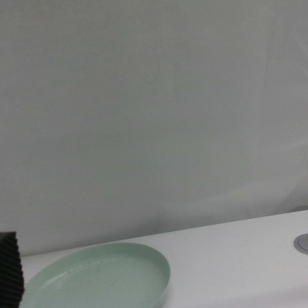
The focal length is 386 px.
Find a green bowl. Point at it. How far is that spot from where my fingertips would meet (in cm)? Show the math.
Where the fingertips would meet: pixel (185, 260), depth ≈ 11.9 cm
Green bowl: pixel (99, 273), depth ≈ 51.5 cm
Ahead = object depth - fingertip depth = 51.5 - 11.9 = 39.6 cm
Right of the fingertips ≈ -9.0 cm
Down from the fingertips ≈ 12.5 cm
Total distance = √(ahead² + right² + down²) = √(39.6² + (-9.0)² + 12.5²) = 42.5 cm
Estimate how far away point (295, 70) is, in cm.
59.6
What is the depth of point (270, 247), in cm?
52.4
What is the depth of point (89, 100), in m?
0.567
